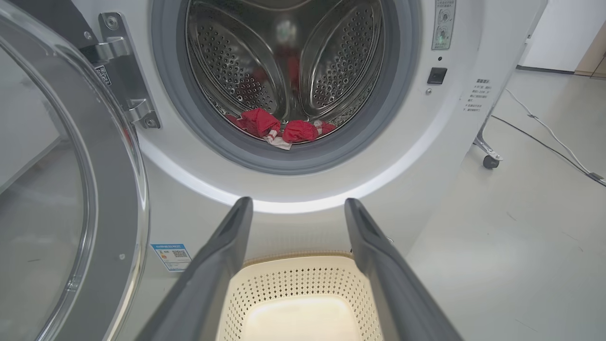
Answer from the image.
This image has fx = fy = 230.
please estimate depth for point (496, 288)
505 mm
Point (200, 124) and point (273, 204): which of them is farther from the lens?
Point (273, 204)
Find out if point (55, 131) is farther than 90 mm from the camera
Yes
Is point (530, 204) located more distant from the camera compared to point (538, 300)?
Yes
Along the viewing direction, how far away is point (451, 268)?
541 mm
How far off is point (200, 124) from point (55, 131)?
147 mm
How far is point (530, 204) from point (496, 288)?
387 mm
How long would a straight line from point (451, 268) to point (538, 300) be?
193 mm
